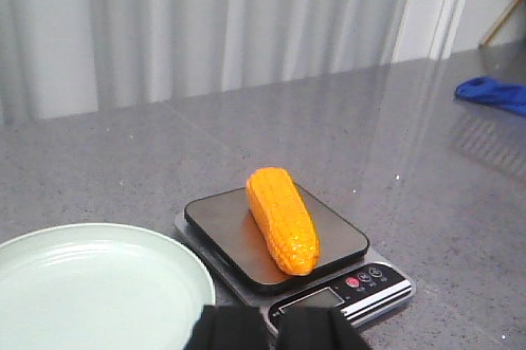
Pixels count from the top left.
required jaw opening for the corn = 4.3 centimetres.
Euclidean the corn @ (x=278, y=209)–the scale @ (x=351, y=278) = 8.7 centimetres.
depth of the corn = 44.3 centimetres.
